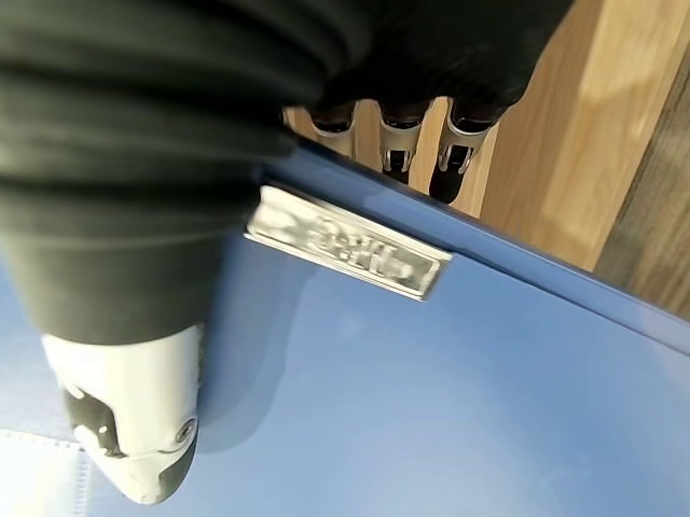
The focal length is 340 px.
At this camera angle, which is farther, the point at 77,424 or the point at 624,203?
the point at 624,203

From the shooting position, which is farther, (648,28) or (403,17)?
(648,28)

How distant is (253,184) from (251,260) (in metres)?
0.029

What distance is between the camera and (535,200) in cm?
59.6

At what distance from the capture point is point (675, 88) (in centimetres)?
42.7

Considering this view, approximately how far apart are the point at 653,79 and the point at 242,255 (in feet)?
1.997

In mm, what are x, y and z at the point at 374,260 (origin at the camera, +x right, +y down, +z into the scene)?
(12, -4, 88)

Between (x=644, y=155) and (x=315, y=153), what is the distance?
62.5 centimetres

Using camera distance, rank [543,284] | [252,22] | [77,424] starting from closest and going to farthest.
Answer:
1. [252,22]
2. [77,424]
3. [543,284]

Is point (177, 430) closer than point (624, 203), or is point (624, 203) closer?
point (177, 430)

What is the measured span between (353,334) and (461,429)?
0.161 ft

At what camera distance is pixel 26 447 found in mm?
114

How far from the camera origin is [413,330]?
10.0cm

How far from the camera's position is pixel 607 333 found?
95 mm

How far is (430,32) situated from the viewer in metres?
0.060

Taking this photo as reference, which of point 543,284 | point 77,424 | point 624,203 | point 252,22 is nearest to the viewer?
point 252,22

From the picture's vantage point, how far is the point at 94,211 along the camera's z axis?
0.047 m

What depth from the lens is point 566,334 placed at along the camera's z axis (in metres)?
0.097

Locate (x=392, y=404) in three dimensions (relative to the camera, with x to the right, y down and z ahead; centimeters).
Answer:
(2.1, 4.2, 10.9)

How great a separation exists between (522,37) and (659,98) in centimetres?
57.4

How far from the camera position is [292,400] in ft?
0.352

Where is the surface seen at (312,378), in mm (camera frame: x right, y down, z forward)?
(-5, 32, 106)

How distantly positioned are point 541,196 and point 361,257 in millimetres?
627
